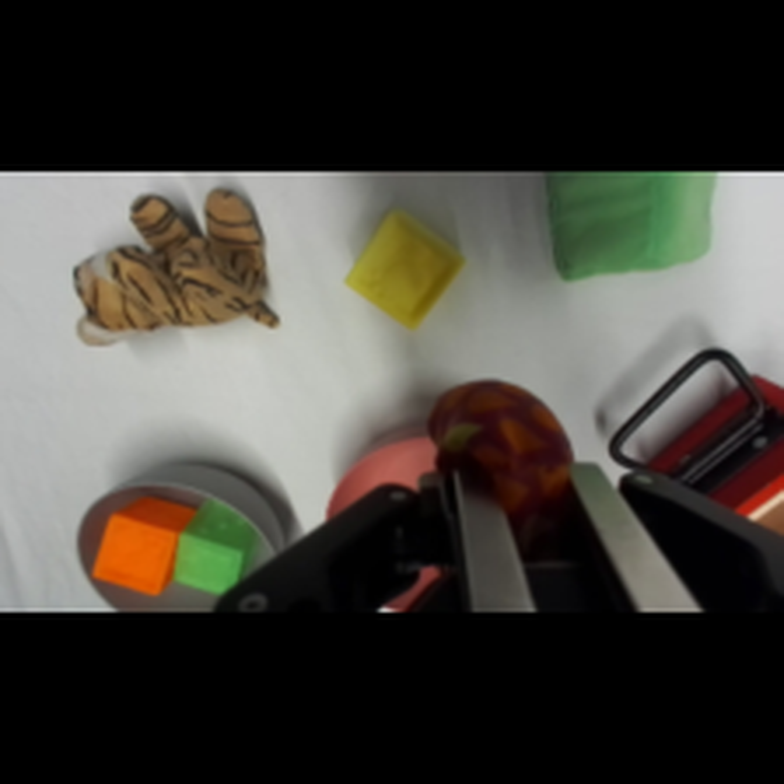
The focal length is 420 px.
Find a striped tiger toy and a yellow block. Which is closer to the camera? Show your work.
Striped tiger toy: at (176, 271), depth: about 24.0 cm
Yellow block: at (407, 267), depth: about 26.5 cm
Compare the depths: 24.0 < 26.5
Answer: striped tiger toy
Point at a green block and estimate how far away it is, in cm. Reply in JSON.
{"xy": [631, 218], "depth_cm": 25.1}
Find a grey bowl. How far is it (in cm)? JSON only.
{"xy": [176, 540], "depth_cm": 35.1}
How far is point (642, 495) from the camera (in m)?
0.109
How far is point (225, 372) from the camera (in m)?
0.355
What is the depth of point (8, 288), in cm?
34.0
